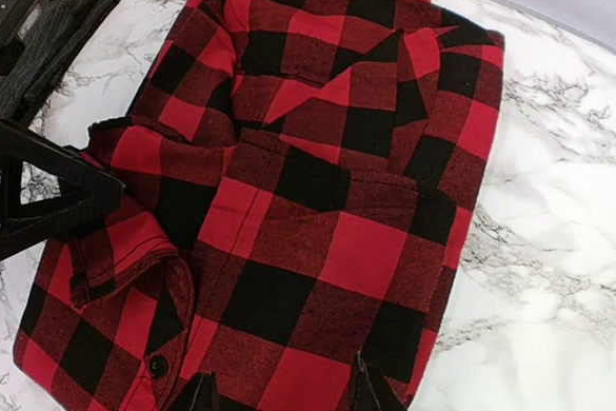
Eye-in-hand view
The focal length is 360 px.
relative to the button seen at [158, 366], is the plaid shirt seen at [298, 150] left or right in the picture? Answer: right
If the gripper has to reach the plaid shirt seen at [298, 150], which way should it move vertically in the image, up or down? Answer: up
Looking at this image, if the gripper moves 9.7 cm forward, will the fingertips travel beyond the button seen at [158, 366]? Answer: Yes.
